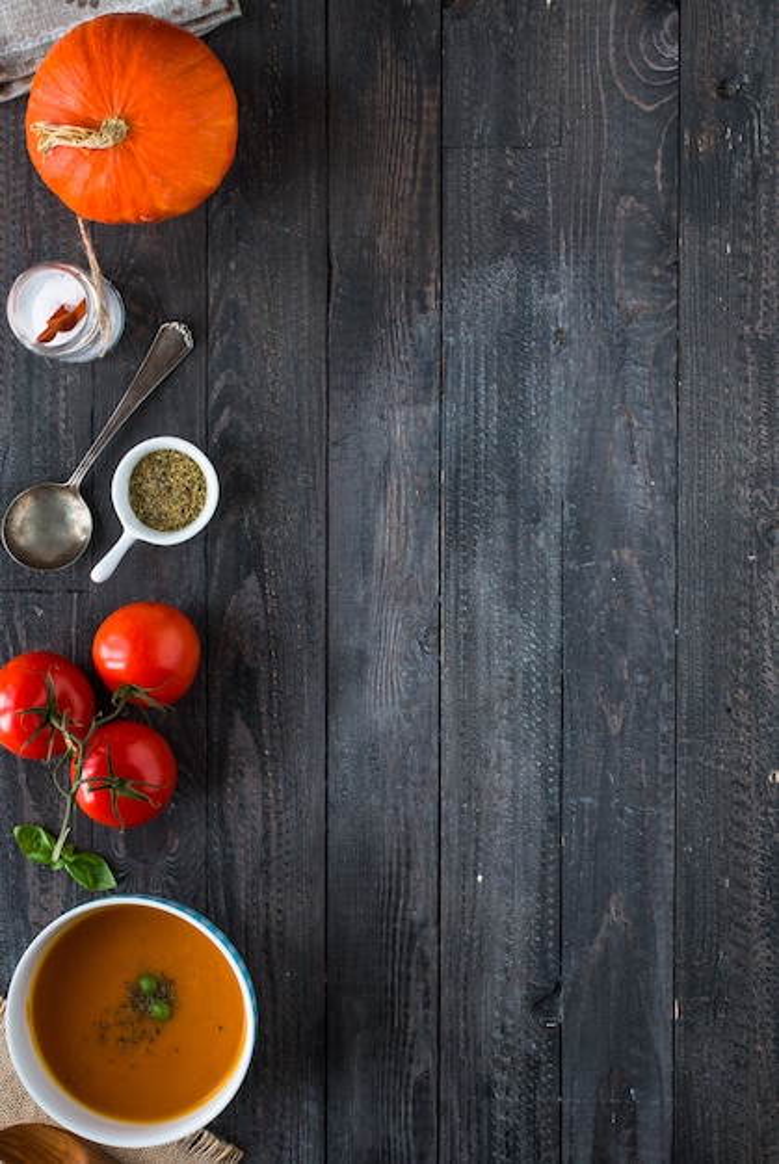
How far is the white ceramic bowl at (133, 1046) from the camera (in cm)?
109.7
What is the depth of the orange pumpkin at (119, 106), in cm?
103.9
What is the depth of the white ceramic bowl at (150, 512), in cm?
115.9
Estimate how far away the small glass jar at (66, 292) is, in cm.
115.5
